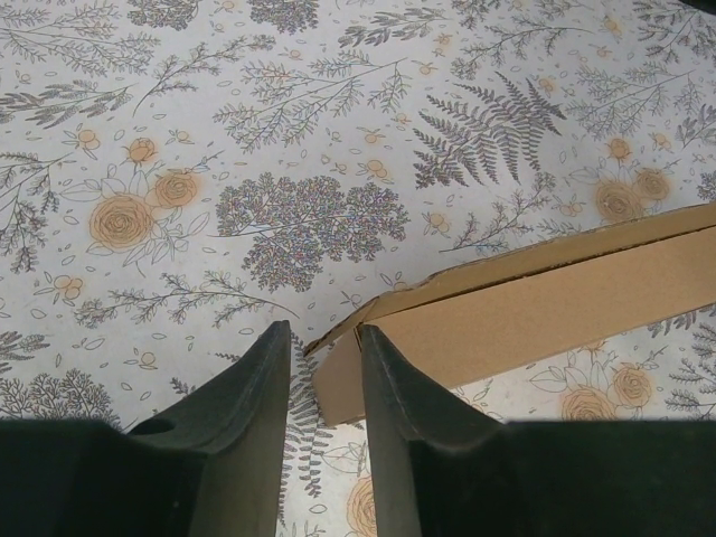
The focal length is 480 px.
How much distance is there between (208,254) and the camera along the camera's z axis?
30.6cm

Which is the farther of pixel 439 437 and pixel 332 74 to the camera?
pixel 332 74

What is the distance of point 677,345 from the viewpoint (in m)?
0.346

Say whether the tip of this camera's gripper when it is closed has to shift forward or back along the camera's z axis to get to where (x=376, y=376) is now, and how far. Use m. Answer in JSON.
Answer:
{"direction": "back", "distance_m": 0.043}

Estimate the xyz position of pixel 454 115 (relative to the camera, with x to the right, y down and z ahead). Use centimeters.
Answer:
(7.7, -12.2, 38.9)

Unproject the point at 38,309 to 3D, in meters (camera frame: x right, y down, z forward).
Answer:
(-0.189, 0.024, 0.273)

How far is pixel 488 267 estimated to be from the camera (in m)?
0.171

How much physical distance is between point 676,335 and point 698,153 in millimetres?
176

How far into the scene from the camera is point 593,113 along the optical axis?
1.372 feet

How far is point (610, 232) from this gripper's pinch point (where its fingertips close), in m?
0.115

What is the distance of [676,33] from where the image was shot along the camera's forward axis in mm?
481

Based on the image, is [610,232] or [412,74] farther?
[412,74]

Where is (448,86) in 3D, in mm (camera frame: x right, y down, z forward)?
(74, -149, 400)

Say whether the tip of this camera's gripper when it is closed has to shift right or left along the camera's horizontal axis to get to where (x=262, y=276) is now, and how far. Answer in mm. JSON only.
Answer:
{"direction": "left", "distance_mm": 53}

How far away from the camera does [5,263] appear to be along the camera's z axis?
28.0 cm

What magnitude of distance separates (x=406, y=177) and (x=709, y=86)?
1.065ft

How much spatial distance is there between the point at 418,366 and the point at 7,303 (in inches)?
9.88

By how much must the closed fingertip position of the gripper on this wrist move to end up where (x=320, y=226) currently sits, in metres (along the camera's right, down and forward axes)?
(-0.017, -0.049, 0.180)

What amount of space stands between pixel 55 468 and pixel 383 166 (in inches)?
13.42

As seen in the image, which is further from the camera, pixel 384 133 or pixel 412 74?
pixel 412 74

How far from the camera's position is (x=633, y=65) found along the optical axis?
45.2cm

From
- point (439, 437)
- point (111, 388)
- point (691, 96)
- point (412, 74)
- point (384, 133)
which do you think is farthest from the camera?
point (691, 96)

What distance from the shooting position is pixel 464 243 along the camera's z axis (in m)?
0.344

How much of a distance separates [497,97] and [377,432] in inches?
14.57

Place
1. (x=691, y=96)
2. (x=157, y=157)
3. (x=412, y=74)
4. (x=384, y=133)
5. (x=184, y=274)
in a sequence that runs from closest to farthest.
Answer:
(x=184, y=274) < (x=157, y=157) < (x=384, y=133) < (x=412, y=74) < (x=691, y=96)

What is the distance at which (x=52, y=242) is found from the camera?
0.290m

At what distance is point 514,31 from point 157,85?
1.026ft
